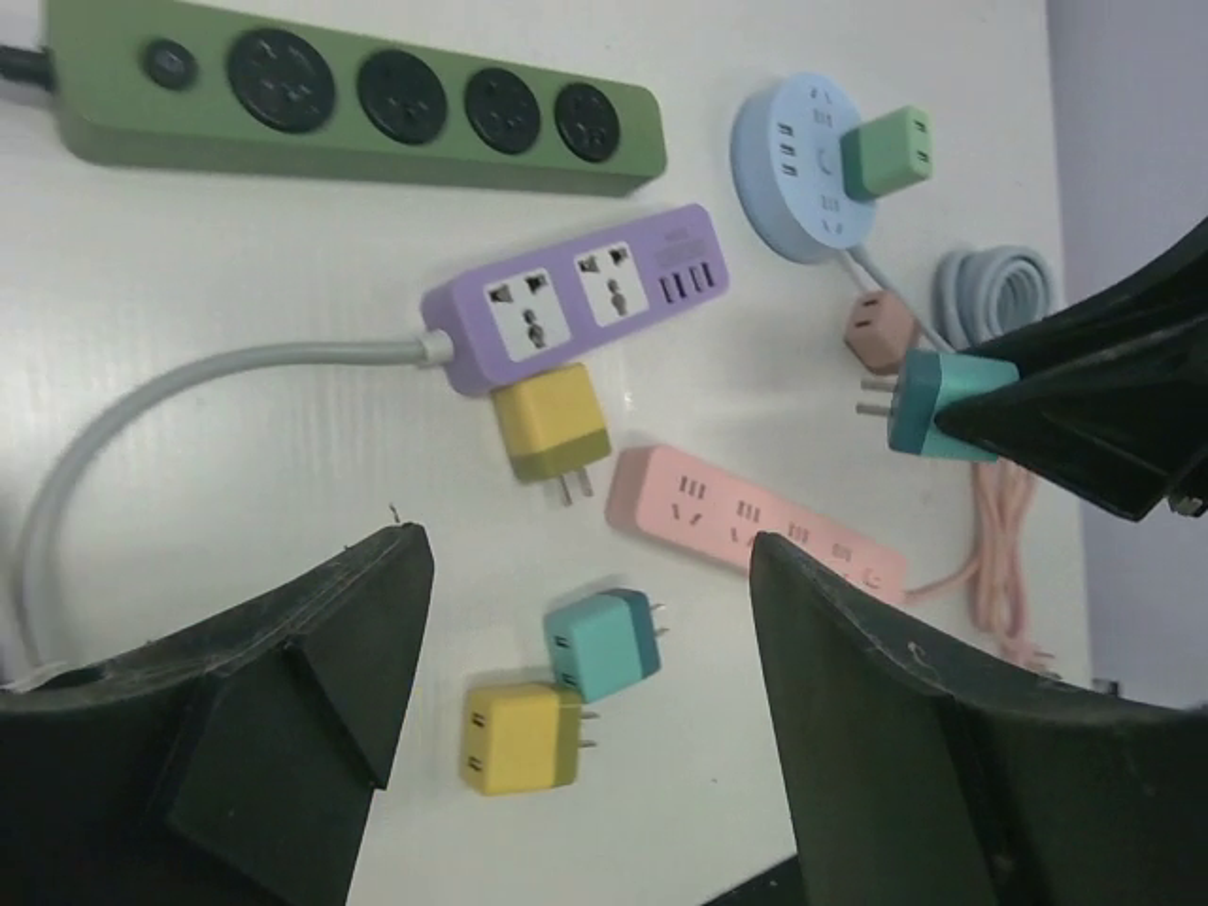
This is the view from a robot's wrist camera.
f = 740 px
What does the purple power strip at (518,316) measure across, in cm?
Something like 4.6 centimeters.
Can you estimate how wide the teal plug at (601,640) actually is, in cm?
Maybe 4.9 centimeters.
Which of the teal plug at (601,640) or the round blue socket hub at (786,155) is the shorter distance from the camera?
Should be the teal plug.
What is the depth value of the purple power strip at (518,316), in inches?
Approximately 12.3 inches.
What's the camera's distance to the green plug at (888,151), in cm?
That's 43.5 centimeters.
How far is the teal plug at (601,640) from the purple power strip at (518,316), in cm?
They're about 14.8 centimeters apart.
